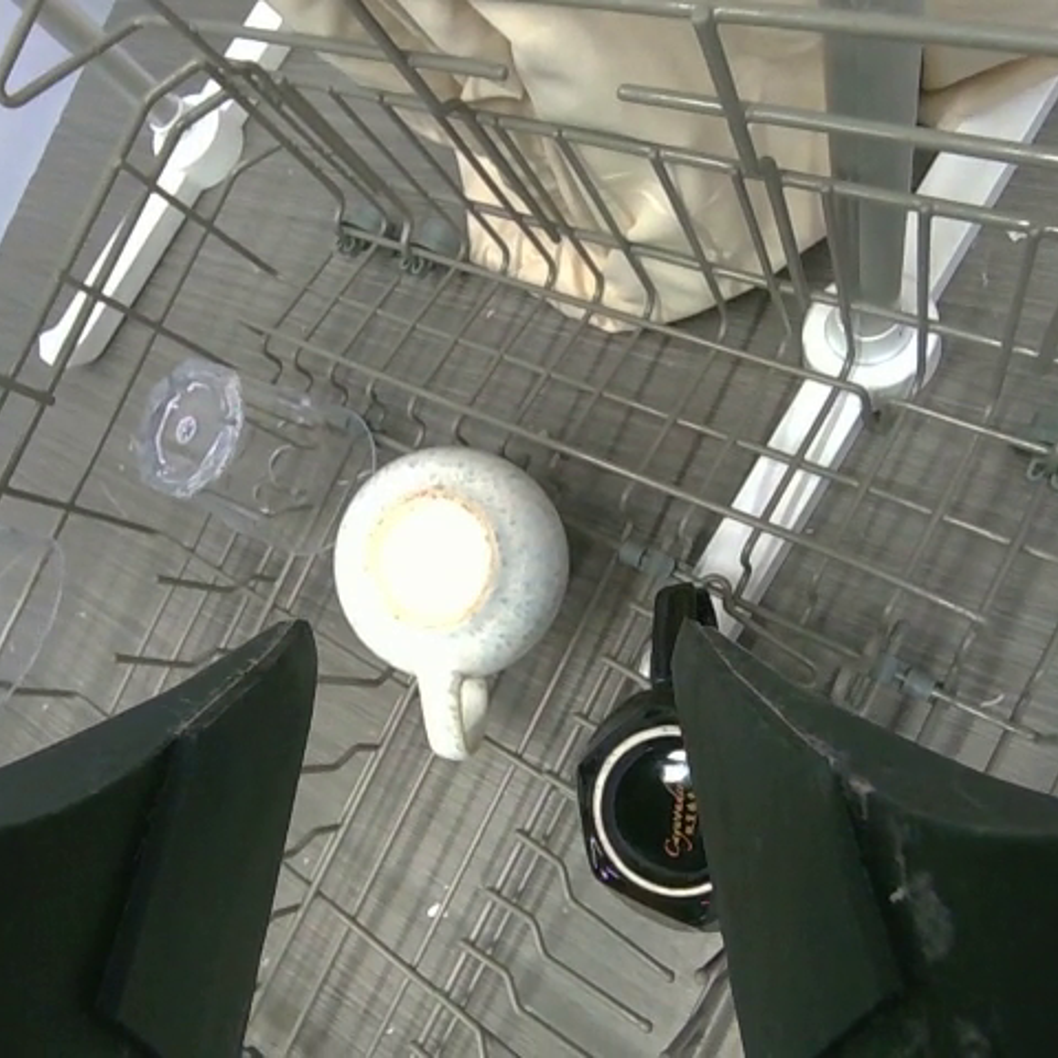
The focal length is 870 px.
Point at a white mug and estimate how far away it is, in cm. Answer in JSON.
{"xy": [450, 549], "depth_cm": 32.4}
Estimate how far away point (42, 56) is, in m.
0.715
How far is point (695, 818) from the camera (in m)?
0.243
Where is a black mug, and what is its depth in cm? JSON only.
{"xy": [640, 821], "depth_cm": 24.6}
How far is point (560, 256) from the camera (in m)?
0.418
